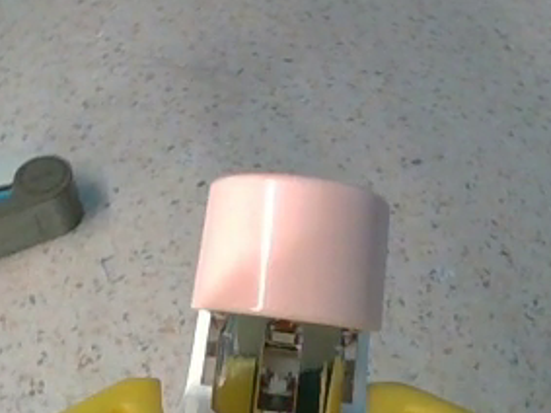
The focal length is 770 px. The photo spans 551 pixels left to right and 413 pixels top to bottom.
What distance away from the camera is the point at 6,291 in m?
0.325

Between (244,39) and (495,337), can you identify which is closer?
(495,337)

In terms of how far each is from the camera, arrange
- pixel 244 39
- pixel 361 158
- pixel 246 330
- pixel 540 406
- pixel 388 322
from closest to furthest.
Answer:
pixel 246 330 → pixel 540 406 → pixel 388 322 → pixel 361 158 → pixel 244 39

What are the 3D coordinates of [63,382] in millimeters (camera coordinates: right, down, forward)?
(-83, 68, 302)

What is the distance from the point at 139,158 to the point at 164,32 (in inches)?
3.76

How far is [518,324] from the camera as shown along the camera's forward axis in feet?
1.057

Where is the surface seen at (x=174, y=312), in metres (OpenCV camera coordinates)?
(-0.042, 0.044, 0.321)

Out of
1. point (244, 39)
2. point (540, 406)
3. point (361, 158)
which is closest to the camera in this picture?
point (540, 406)

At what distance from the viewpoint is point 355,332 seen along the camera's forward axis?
0.283ft

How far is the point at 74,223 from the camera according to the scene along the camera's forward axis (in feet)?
1.124

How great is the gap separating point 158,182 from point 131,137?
33mm

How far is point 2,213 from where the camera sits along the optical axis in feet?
1.047

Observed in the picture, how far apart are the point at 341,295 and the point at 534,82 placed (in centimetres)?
36.1

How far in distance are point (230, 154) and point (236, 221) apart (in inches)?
11.46

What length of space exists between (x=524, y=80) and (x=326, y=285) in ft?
1.186

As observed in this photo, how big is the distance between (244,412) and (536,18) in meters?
0.413

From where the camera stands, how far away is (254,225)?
0.274 ft

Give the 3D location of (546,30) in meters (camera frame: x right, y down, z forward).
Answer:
(0.156, -0.102, 0.436)

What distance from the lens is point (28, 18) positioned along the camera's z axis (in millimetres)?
433

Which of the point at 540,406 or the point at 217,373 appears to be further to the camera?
the point at 540,406

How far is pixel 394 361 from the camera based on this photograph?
311 millimetres

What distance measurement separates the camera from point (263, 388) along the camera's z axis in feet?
0.280

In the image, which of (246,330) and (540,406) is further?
(540,406)
